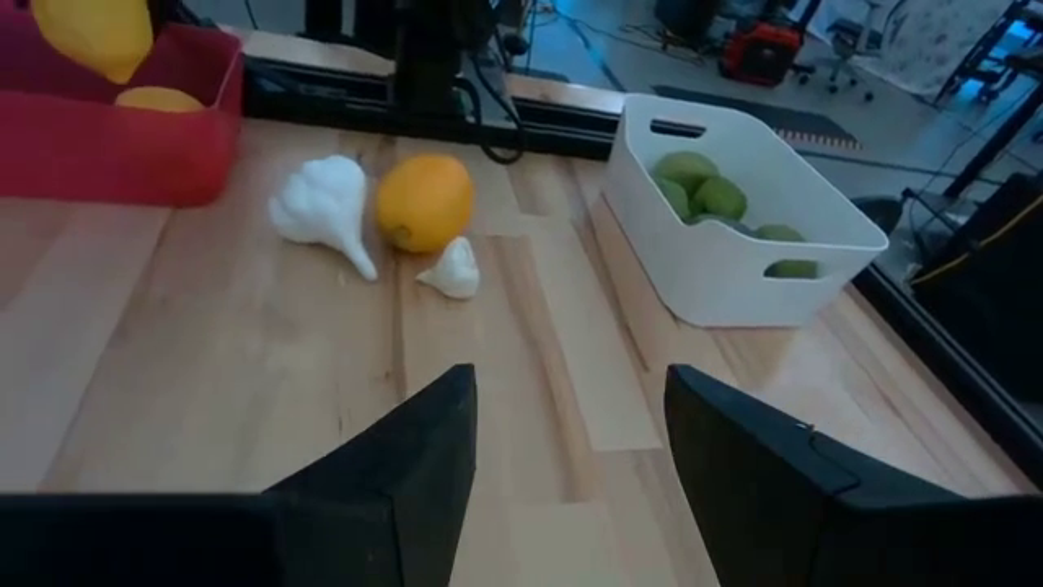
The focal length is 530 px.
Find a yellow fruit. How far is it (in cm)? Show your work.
Pixel: (426, 194)
Edges: (377, 203), (473, 203)
Apparent span = 473 - 377 = 96 px
Actual span ≈ 6.0 cm
Depth = focal length * actual span / apparent span = 530 * 6.0 / 96 = 33.1 cm
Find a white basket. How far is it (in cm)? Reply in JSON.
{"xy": [704, 261], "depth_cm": 33.3}
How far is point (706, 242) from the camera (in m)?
0.327
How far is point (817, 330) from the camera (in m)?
0.399
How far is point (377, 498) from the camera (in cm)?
5.8
